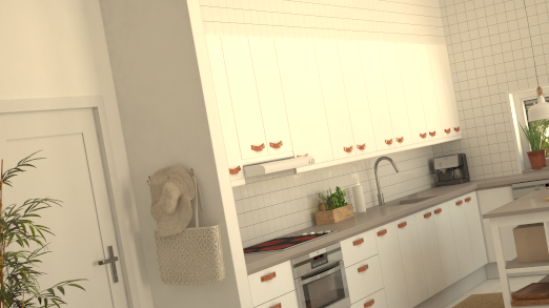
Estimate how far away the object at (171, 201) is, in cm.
527.5
